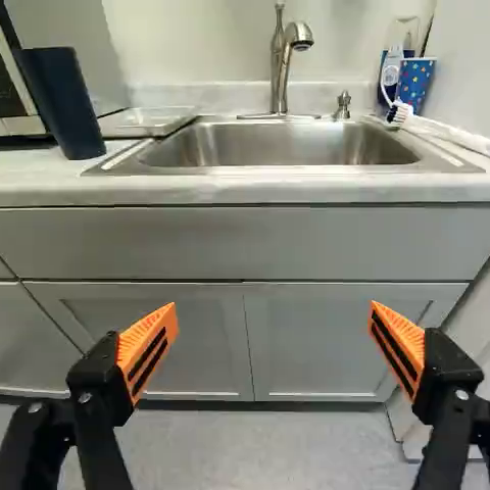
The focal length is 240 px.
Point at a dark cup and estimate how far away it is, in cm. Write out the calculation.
Pixel: (63, 101)
Endpoints: (37, 109), (88, 93)
Apparent size = √((88 - 37)² + (109 - 93)²) = 53 px
Actual size ≈ 8.5 cm
Distance from the camera = focal length · actual size / apparent size = 240 · 8.5 / 53 = 38.5 cm
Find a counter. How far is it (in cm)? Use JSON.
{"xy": [343, 186], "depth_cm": 35.9}
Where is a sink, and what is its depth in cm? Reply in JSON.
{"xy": [282, 149], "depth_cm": 75.9}
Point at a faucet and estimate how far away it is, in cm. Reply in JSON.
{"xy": [282, 60], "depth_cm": 62.8}
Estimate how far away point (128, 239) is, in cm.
41.5
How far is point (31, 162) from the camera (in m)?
0.450
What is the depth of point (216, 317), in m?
0.514
